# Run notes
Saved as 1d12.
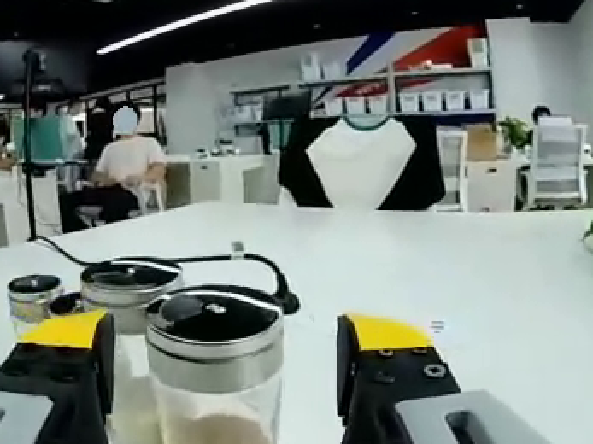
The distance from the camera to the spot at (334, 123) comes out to 107.3 cm.
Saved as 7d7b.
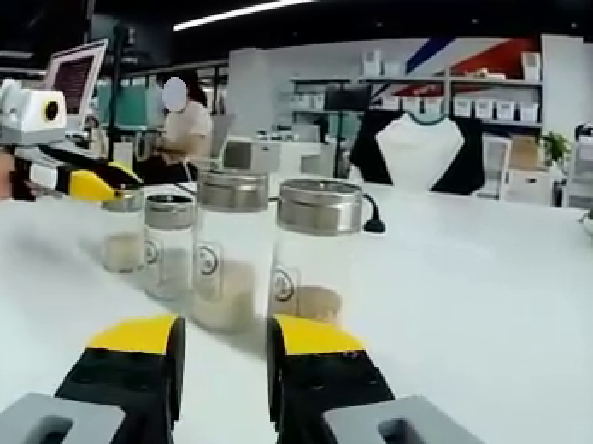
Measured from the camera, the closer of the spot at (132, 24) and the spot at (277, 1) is the spot at (132, 24).
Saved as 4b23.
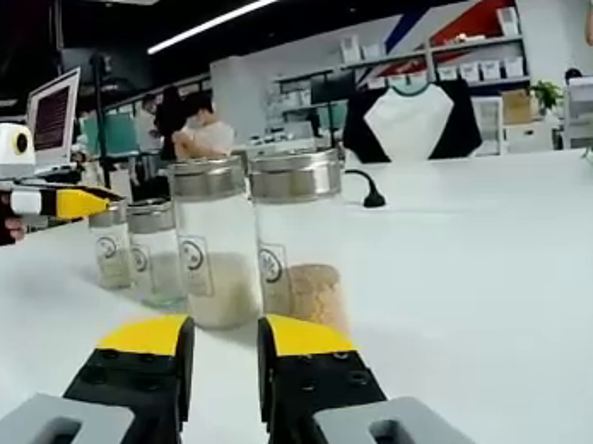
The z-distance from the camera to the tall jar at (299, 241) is 20.4 cm.
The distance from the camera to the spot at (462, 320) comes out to 23.0 cm.
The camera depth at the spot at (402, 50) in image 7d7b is 499.6 cm.
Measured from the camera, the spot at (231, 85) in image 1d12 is 514.7 cm away.
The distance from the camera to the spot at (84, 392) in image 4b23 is 6.6 cm.
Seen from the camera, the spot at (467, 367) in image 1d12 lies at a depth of 26.8 cm.
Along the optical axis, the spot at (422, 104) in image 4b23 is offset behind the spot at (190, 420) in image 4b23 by 97.8 cm.
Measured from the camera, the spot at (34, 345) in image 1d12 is 6.3 cm away.
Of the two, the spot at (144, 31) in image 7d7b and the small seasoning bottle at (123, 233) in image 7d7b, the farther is the spot at (144, 31) in image 7d7b.
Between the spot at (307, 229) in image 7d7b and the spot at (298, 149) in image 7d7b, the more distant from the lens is the spot at (298, 149) in image 7d7b.
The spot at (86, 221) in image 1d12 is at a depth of 208.3 cm.
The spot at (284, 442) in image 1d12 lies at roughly 20.5 cm from the camera.
